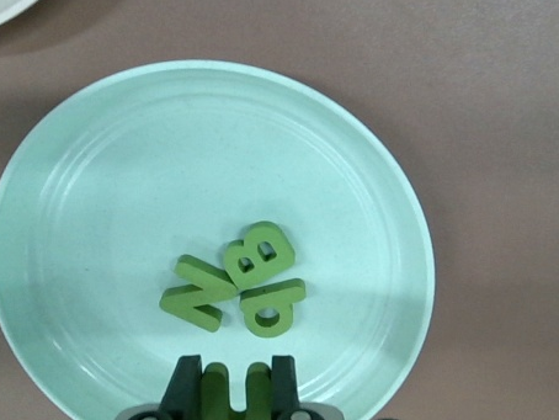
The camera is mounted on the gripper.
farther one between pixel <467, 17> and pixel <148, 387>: Pixel <148, 387>.
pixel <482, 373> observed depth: 25.0 centimeters.
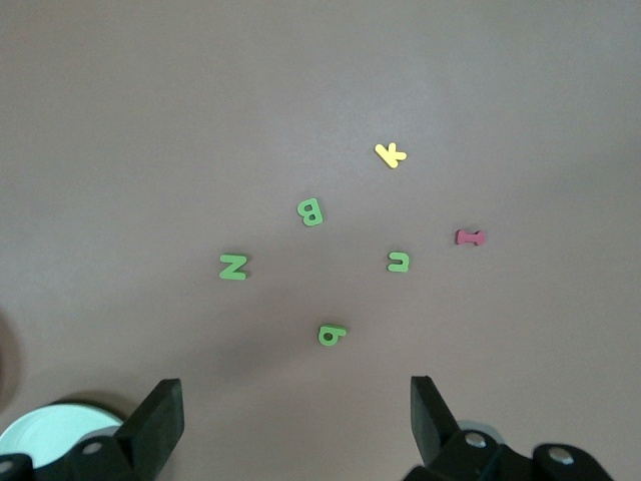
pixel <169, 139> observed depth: 45.0 centimeters.
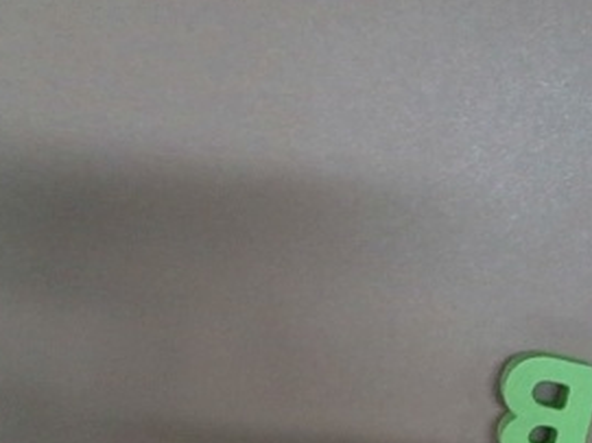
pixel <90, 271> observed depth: 22.5 centimeters.
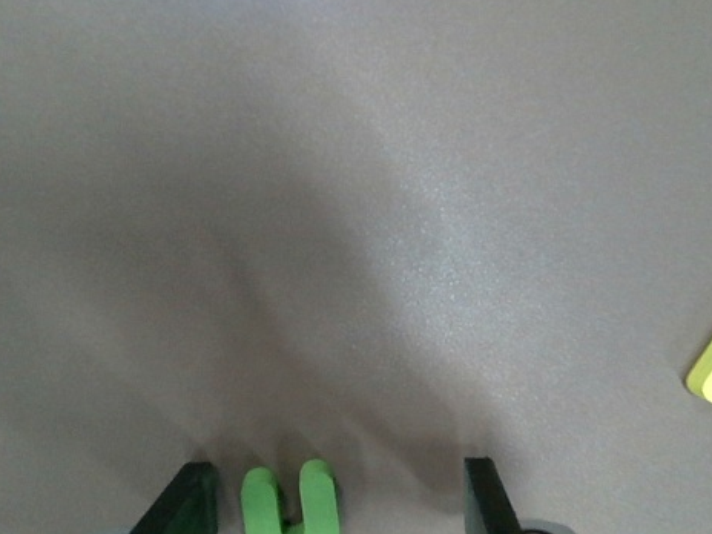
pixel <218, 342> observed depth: 14.8 centimeters.
